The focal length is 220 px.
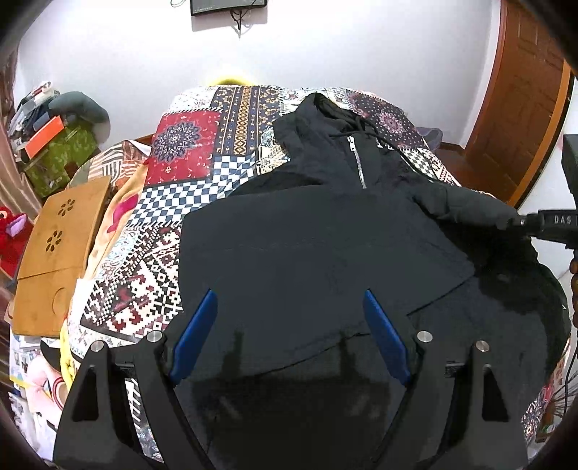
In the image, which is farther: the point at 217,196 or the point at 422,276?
the point at 217,196

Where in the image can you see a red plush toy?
(11, 235)

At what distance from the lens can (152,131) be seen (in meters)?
1.130

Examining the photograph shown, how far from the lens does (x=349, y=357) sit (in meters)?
0.172

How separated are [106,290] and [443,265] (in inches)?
16.45

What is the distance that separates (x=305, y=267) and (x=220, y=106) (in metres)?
0.445

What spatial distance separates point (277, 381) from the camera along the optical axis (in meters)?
0.157

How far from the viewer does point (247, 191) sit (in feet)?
0.991

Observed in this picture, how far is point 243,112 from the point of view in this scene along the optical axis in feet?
1.561

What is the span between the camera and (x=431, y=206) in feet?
0.989

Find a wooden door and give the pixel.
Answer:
[516,108]

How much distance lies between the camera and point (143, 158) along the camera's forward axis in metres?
0.667

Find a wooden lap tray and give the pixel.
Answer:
(57, 253)

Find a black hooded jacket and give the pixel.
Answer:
(318, 235)

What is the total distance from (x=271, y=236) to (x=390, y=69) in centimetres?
151.6

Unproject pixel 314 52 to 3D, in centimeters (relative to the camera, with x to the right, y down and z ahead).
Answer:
(14.8, -104.6, 95.6)

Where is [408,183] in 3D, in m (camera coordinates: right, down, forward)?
(0.209, -0.089, 0.341)

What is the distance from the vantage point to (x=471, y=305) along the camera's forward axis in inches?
7.63

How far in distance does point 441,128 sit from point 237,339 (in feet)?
7.030

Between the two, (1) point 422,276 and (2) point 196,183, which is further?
(2) point 196,183

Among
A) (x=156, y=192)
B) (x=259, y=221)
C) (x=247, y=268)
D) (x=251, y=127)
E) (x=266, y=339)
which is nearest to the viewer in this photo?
(x=266, y=339)

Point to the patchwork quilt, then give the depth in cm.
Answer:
(181, 162), 37.4 cm
